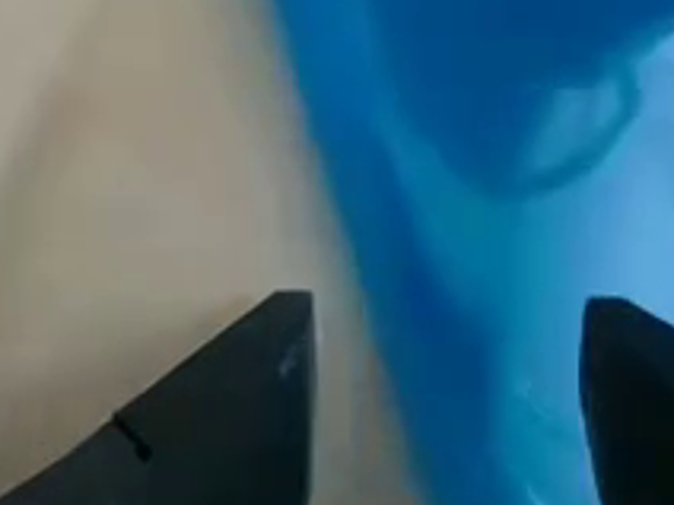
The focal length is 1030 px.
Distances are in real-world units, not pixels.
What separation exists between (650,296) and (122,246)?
7.6cm

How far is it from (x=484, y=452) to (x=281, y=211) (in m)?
0.038

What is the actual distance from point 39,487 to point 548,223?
0.082 m

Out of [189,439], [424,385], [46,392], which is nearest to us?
[189,439]

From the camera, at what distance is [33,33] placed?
10.0 cm

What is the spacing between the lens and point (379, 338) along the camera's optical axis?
0.124 meters

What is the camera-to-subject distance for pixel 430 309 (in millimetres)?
122

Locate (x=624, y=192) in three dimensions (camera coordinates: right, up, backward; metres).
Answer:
(0.039, 0.008, -0.140)

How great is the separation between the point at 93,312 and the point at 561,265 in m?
0.061

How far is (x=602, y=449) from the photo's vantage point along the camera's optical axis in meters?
0.099

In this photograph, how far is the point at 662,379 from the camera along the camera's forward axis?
8.5cm

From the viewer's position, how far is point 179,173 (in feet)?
0.357

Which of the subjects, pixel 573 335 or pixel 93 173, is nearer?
pixel 93 173

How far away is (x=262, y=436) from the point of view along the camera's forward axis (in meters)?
0.078

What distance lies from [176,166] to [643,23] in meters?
0.074

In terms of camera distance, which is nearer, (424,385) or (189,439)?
(189,439)

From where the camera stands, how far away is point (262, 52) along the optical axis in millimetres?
117

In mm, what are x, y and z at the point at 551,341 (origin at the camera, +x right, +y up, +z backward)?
(27, -11, -131)

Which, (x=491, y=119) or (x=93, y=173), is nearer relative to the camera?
(x=93, y=173)

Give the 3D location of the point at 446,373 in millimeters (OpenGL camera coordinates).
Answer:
(13, -14, -123)

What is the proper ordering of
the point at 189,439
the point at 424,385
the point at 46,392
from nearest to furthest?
1. the point at 189,439
2. the point at 46,392
3. the point at 424,385

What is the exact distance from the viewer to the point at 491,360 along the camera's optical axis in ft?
0.410

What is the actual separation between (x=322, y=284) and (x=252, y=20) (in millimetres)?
31
